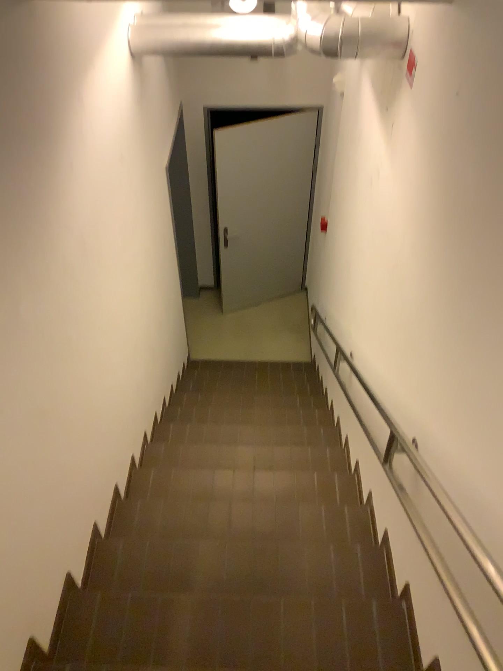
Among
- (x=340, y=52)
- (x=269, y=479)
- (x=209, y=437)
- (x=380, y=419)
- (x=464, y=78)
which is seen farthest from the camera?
(x=209, y=437)

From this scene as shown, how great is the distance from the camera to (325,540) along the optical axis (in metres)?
2.30

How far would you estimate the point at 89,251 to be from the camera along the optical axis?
84.6 inches

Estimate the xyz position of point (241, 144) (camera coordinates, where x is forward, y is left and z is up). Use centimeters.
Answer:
(461, 8, 153)

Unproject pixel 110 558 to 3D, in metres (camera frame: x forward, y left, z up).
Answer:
(2.17, 0.55, -0.90)

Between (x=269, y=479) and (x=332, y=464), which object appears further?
(x=332, y=464)

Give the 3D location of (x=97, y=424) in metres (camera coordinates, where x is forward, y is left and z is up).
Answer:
(2.29, 0.63, -0.40)

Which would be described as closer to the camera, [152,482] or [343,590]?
[343,590]

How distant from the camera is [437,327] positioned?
1613 mm

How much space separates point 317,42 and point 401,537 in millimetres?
1860

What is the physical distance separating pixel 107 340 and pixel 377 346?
1.19 meters

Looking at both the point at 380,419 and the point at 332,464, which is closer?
the point at 380,419

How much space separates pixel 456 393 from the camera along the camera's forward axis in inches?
57.1

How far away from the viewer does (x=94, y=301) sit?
2223mm

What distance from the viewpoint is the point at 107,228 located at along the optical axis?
7.91 feet

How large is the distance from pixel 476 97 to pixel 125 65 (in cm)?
195

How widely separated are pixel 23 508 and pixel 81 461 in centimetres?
53

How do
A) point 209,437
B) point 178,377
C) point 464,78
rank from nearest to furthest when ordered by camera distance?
point 464,78
point 209,437
point 178,377

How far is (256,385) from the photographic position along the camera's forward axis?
15.2ft

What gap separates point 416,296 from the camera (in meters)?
1.85

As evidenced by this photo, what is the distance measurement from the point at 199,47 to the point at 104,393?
66.5 inches

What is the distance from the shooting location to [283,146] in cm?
481

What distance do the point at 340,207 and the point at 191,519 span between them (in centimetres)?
218
